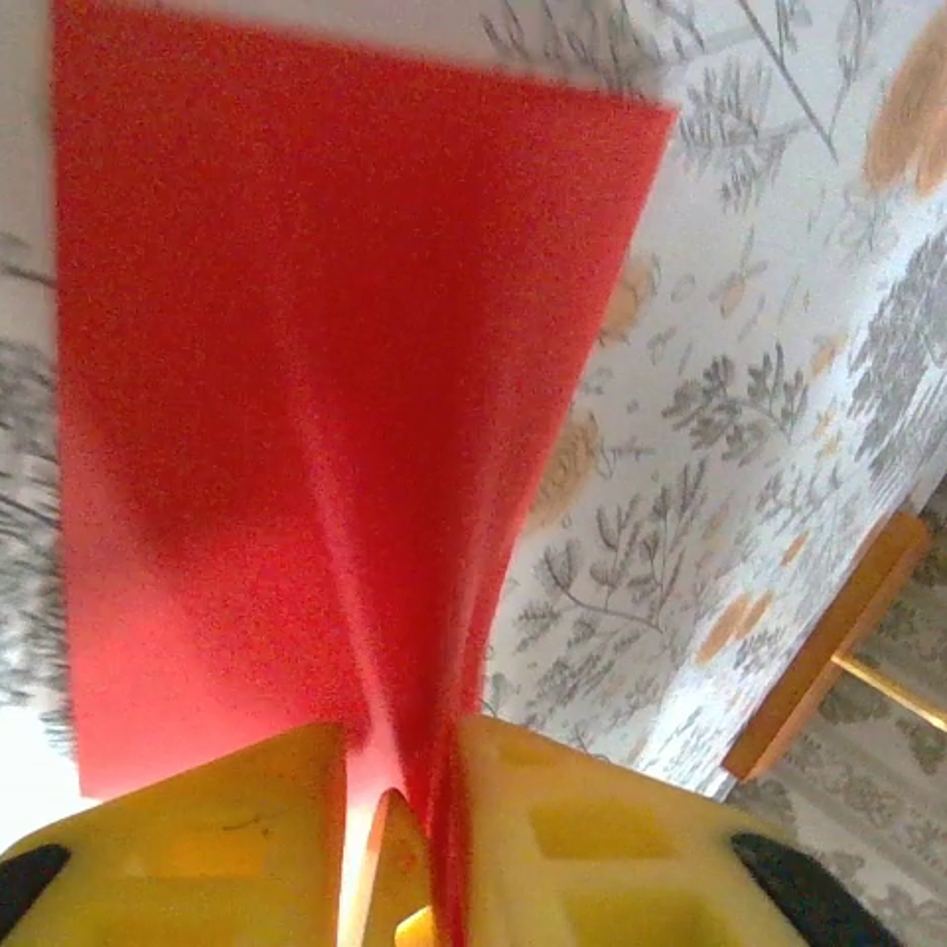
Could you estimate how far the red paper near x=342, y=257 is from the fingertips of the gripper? The fingertips are 6.2 cm from the red paper near x=342, y=257.
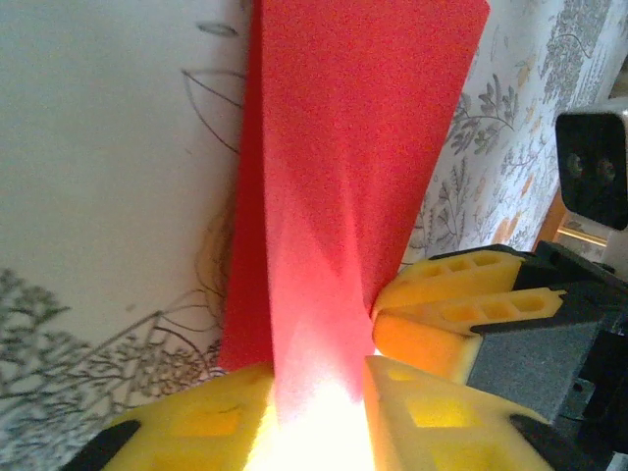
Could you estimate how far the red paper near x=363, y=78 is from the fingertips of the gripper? The fingertips are 7.4 cm from the red paper near x=363, y=78.
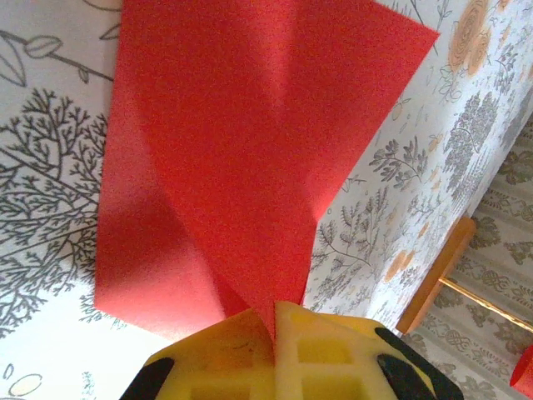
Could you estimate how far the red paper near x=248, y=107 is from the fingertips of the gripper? The fingertips are 6.3 cm from the red paper near x=248, y=107.
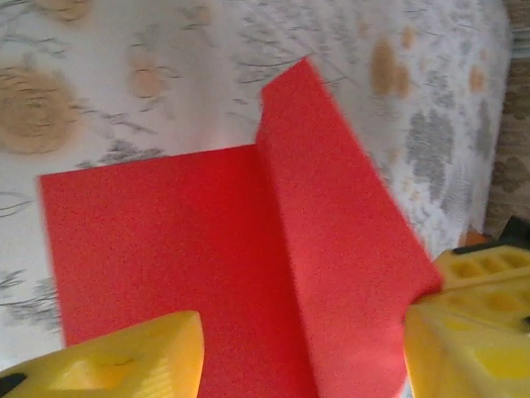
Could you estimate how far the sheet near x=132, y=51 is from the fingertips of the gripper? The fingertips are 11.9 cm from the sheet near x=132, y=51.
